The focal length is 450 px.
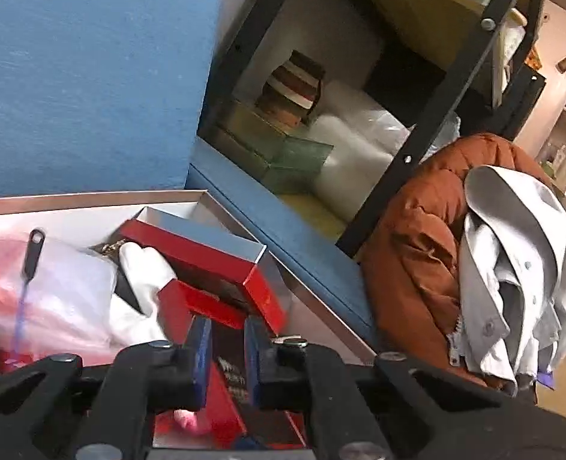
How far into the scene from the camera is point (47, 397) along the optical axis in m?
0.068

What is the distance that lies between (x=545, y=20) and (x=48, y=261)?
265.1 centimetres

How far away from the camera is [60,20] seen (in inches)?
10.66

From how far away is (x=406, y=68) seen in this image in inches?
38.96

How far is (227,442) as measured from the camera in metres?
0.223

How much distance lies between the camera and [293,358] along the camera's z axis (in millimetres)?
112

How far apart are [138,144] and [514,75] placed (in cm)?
91.0

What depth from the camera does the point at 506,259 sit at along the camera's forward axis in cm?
44.6

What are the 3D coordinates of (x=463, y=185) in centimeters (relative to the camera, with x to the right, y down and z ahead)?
(21.6, -5.0, 49.9)

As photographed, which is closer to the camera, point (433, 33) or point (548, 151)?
point (433, 33)

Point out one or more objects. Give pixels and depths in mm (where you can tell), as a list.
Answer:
- white glove [140, 285]: 293 mm
- coat-covered chair [476, 255]: 414 mm
- clear plastic bag [44, 291]
- black shelf [428, 9]: 557 mm

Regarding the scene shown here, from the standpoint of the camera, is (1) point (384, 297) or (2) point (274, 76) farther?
(2) point (274, 76)

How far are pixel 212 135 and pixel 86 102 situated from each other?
1.017ft

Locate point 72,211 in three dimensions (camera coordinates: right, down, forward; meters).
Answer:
(-0.159, -0.014, 0.313)

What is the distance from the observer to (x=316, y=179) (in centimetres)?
74.8

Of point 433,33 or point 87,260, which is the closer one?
point 87,260

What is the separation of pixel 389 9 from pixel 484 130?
38.8cm

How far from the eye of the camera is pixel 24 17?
243mm
